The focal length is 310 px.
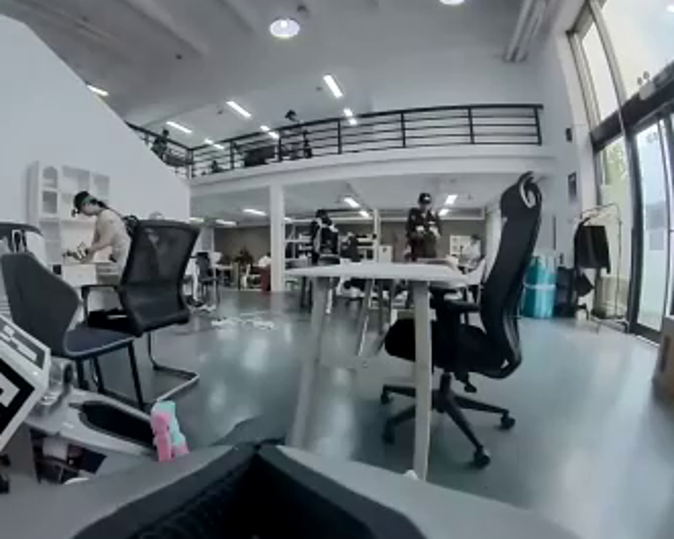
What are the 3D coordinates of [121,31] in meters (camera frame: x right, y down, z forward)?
(-3.984, -5.057, 4.472)

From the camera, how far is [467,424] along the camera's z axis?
119.1 centimetres

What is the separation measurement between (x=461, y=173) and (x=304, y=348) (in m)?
4.462

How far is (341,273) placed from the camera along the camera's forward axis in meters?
1.014

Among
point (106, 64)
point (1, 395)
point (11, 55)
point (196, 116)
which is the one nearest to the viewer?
point (1, 395)

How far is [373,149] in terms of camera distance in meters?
5.764

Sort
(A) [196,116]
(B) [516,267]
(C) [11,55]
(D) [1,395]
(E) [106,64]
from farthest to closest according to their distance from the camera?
1. (A) [196,116]
2. (E) [106,64]
3. (C) [11,55]
4. (B) [516,267]
5. (D) [1,395]

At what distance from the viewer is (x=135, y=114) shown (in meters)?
6.531

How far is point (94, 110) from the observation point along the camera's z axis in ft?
9.519

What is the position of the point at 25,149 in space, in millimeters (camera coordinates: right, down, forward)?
(-3021, -1351, 2034)

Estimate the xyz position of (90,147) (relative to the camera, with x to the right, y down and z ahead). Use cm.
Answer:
(-286.5, -159.1, 286.5)

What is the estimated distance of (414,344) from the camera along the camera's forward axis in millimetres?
1314

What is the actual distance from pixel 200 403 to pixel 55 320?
87.4 cm

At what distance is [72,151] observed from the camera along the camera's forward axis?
102.74 inches

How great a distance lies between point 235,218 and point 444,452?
6617mm

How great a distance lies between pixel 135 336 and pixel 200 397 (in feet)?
1.662

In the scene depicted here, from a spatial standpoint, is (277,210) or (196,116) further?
(196,116)

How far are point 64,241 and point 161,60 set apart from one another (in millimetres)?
5656

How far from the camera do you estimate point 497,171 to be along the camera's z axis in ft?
17.077

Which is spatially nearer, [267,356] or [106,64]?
[267,356]

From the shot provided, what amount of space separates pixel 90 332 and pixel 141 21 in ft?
22.132

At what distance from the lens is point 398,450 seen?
116.4 cm

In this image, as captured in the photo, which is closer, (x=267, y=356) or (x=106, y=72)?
(x=267, y=356)
